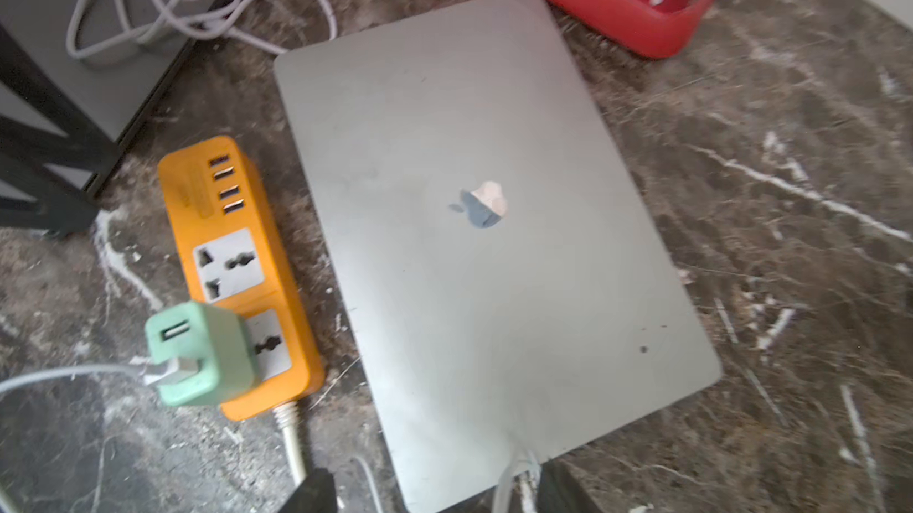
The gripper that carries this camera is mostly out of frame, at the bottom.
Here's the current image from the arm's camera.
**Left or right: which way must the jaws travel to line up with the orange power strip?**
Left

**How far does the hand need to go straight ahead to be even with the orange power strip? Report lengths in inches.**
5.9 inches

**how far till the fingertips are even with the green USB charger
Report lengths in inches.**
2.7 inches

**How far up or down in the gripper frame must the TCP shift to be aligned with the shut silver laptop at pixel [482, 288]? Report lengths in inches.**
1.1 inches down

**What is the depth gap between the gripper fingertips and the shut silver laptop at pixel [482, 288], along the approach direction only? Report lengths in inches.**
5.8 inches

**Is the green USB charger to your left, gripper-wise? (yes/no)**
Yes

